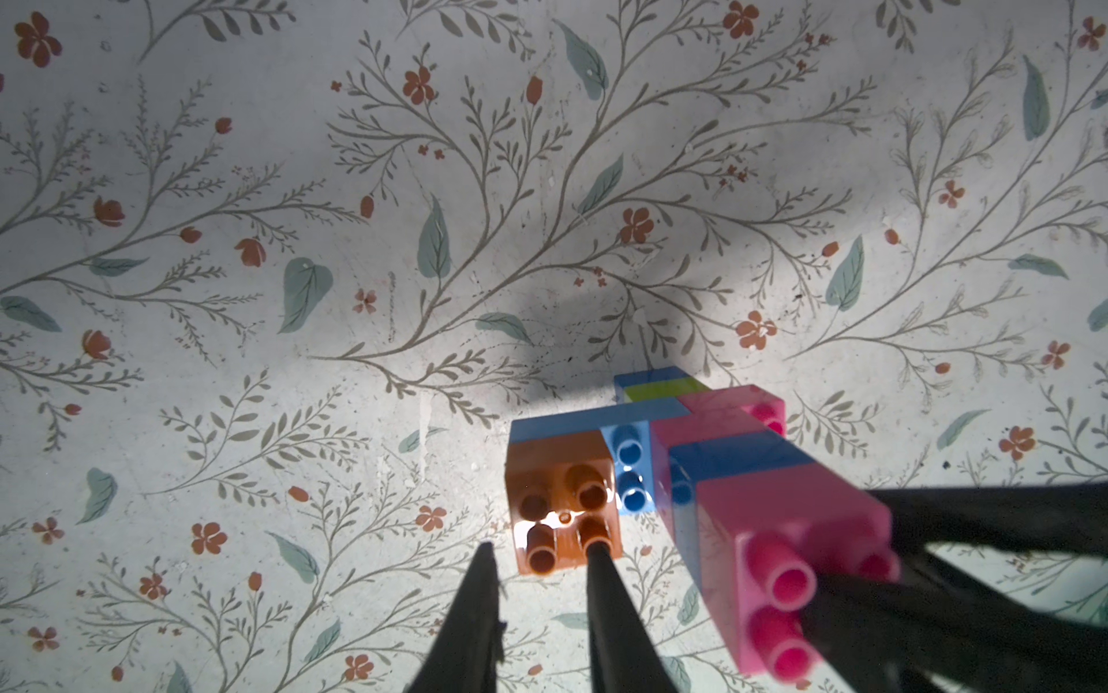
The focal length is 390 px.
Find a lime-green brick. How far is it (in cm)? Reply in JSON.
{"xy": [652, 391], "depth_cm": 15.6}
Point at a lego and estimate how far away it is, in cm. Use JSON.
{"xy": [560, 472], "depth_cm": 11.2}
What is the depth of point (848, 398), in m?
0.20
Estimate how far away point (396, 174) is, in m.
0.17
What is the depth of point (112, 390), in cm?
17.0
